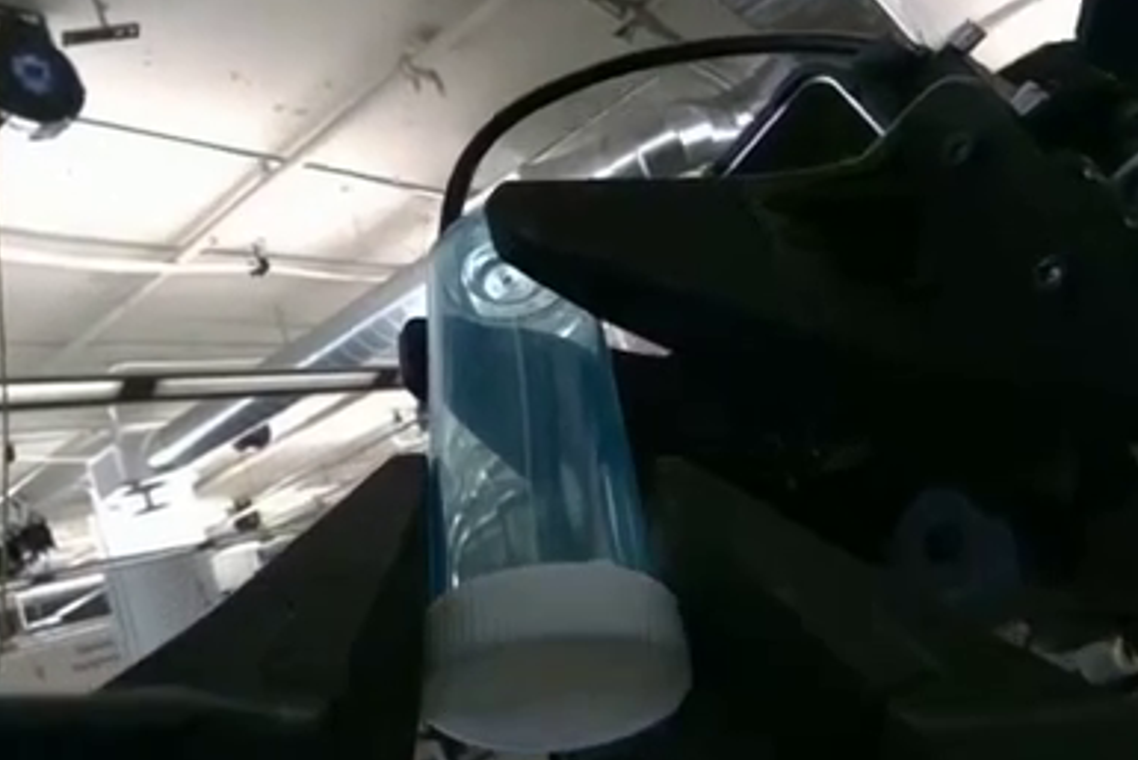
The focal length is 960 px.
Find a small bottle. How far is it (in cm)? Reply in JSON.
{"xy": [554, 628], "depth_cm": 8.2}
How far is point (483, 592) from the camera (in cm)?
8.5
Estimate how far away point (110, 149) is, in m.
2.823
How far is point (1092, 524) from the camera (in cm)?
11.8
